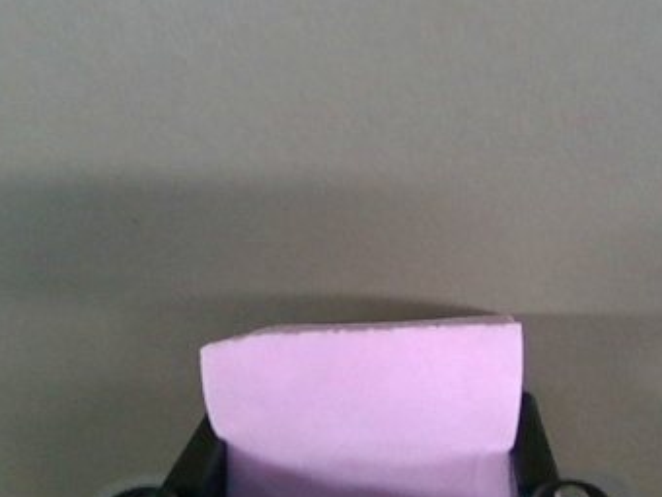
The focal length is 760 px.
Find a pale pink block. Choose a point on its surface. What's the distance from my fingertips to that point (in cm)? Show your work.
Where the fingertips would meet: at (375, 425), depth ≈ 16.4 cm
Pale pink block: at (370, 435), depth ≈ 12.9 cm
Forward = object depth - fingertip depth = 12.9 - 16.4 = -3.5 cm
Right of the fingertips ≈ 0.1 cm
Down from the fingertips ≈ -1.1 cm
Straight-line distance = sqrt(forward^2 + right^2 + down^2) = sqrt((-3.5)^2 + 0.1^2 + (-1.1)^2) = 3.7 cm
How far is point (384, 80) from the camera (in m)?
0.197
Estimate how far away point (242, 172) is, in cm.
20.3
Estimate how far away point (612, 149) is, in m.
0.191
